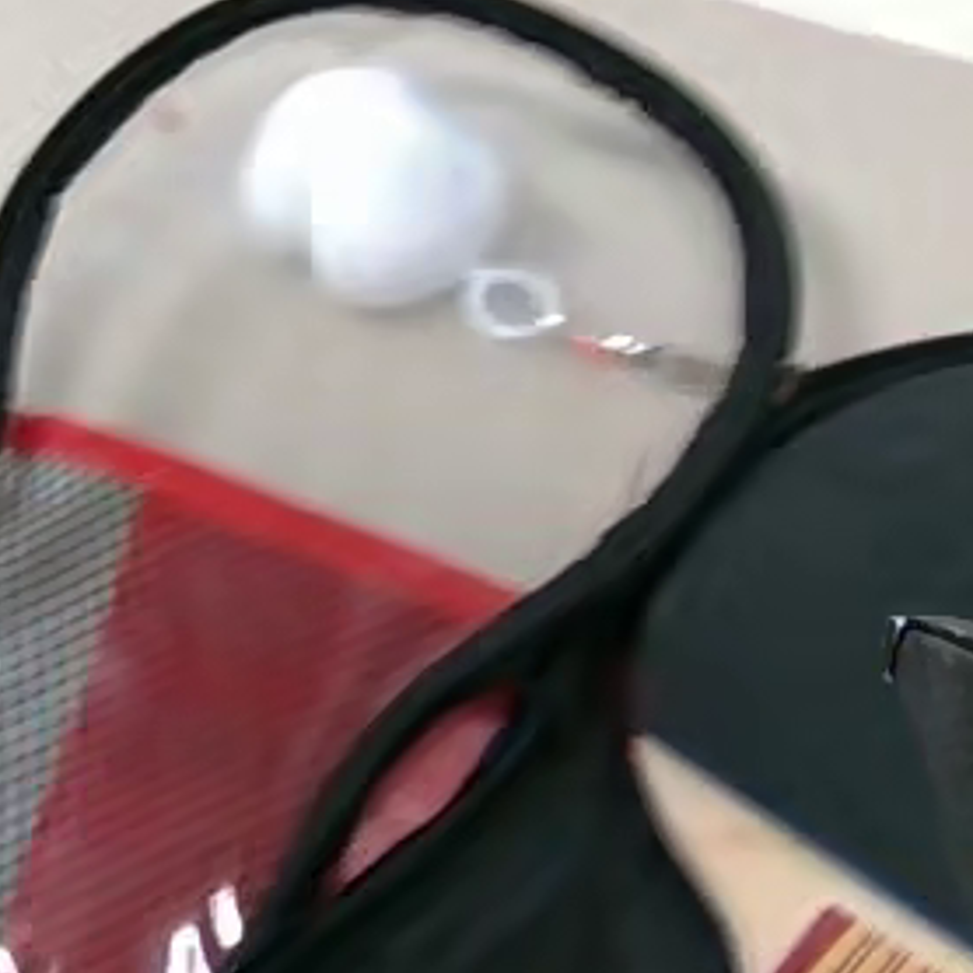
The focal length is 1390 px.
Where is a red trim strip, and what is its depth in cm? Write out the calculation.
Pixel: (267, 523)
Opposite edges: (8, 421), (503, 608)
Span in pixels = sqrt((503 - 8)^2 + (608 - 421)^2) = 529 px
Actual span ≈ 11.3 cm
Distance = focal length * actual span / span in pixels = 1390 * 11.3 / 529 = 29.7 cm
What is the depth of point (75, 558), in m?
0.28
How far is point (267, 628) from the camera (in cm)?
26.6
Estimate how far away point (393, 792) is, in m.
0.24
